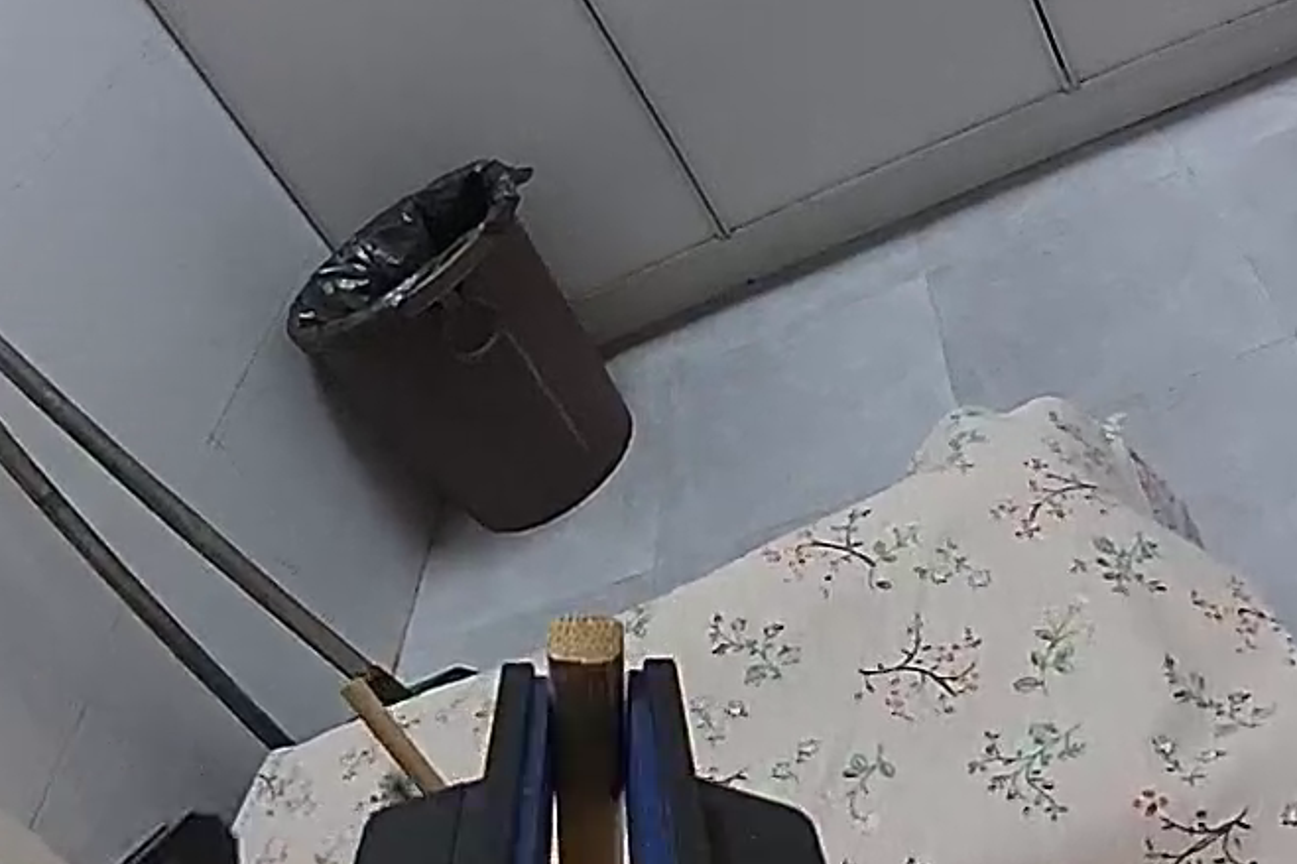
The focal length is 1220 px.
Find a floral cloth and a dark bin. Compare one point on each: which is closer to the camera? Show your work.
Floral cloth: at (1042, 727), depth ≈ 44.1 cm
Dark bin: at (439, 327), depth ≈ 109.7 cm
Depths: 44.1 < 109.7
Answer: floral cloth
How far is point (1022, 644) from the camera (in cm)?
47.7
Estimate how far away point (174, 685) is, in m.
0.91
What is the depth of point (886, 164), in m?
1.23
